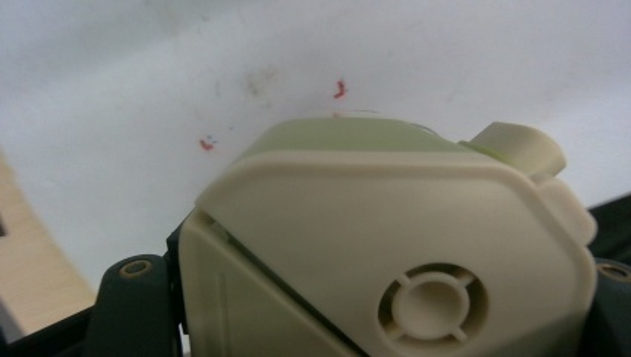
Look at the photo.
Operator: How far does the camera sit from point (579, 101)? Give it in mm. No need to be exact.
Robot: 226
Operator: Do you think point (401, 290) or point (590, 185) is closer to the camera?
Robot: point (401, 290)
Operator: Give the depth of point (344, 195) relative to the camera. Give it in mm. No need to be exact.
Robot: 61
